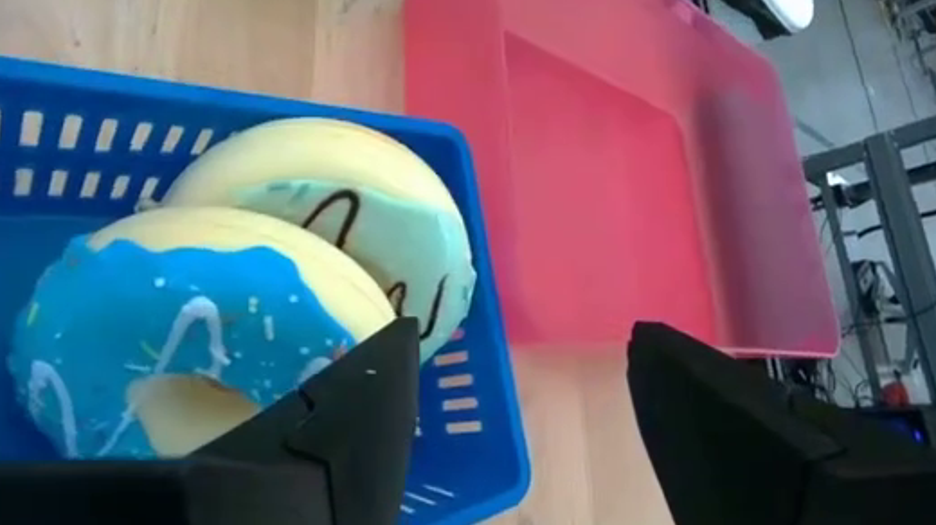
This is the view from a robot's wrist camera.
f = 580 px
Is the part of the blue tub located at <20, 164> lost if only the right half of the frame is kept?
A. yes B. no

A

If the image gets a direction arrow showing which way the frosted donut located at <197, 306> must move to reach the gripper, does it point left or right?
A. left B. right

B

